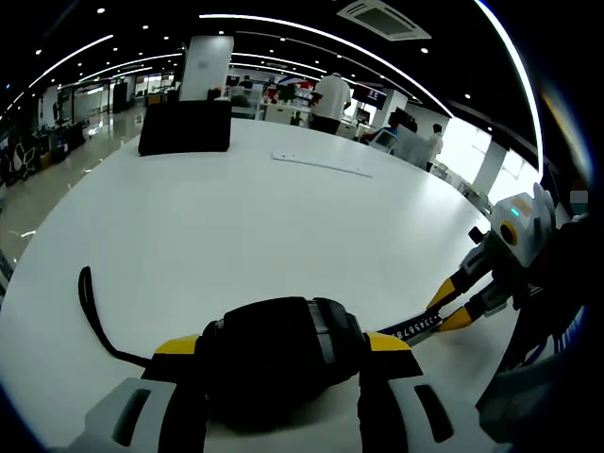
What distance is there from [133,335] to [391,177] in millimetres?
662

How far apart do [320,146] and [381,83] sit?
6857mm

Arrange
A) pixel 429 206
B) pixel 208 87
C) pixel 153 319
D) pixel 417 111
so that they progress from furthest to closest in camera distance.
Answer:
pixel 417 111 > pixel 208 87 > pixel 429 206 > pixel 153 319

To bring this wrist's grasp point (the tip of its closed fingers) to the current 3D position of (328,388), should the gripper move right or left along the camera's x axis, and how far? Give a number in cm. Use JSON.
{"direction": "right", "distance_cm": 2.4}

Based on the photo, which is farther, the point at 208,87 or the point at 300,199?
the point at 208,87

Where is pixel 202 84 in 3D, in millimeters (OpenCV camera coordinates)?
(-2109, -3642, 3310)

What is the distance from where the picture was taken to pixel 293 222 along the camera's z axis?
26.0 centimetres

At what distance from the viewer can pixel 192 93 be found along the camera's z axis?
3373mm

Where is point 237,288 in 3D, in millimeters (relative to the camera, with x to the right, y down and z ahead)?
(-49, 44, 172)

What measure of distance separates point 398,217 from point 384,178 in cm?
21.7

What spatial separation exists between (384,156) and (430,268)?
722mm

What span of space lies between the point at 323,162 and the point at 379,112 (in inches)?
267.79

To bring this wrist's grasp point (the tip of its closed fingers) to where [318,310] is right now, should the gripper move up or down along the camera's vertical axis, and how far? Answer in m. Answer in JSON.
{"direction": "up", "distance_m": 0.029}

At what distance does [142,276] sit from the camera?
0.495ft

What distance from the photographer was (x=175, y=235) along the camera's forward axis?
7.81 inches

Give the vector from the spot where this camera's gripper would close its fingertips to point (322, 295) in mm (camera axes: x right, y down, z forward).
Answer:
(25, -5, 69)

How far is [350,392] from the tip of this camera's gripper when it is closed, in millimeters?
74

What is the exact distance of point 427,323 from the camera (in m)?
0.17

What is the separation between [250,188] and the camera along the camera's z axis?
0.30m

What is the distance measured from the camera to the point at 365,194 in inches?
15.04

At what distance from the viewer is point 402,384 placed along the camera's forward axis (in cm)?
5.3

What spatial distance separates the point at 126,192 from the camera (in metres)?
0.23

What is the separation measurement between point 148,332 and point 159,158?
14.61 inches

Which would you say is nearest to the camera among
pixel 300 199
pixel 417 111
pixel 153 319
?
pixel 153 319

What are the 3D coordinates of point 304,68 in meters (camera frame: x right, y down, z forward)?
(0.372, -5.283, 4.517)

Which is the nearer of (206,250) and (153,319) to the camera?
(153,319)

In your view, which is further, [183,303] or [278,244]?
[278,244]
